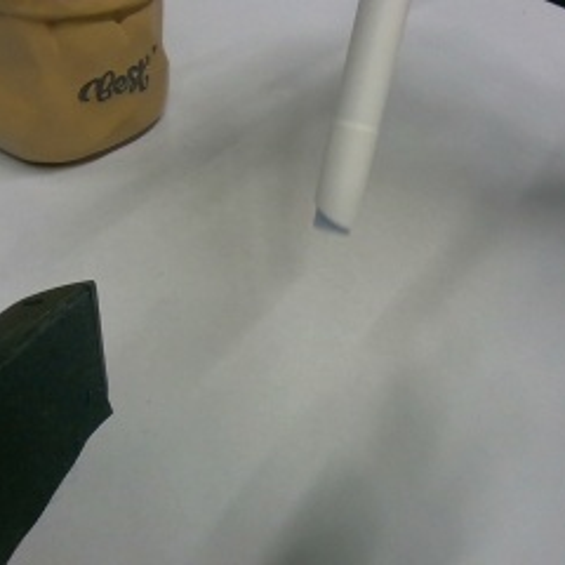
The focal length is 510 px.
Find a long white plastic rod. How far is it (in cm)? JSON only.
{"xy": [380, 27], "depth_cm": 12.7}
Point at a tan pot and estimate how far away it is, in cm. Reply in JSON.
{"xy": [57, 62], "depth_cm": 17.5}
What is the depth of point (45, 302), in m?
0.08
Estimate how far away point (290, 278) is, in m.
0.19
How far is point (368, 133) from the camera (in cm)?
13.2
